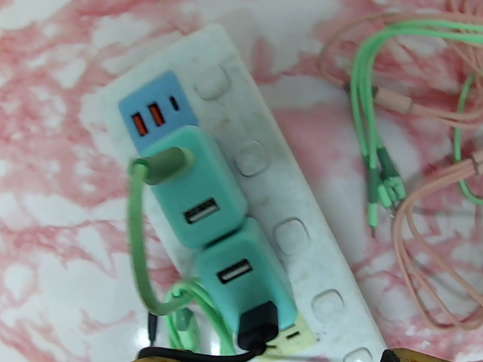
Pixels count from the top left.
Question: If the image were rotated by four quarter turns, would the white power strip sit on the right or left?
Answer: Right.

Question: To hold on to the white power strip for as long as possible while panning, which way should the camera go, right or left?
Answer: Right.

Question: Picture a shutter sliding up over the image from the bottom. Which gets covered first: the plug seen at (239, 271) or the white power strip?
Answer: The white power strip.

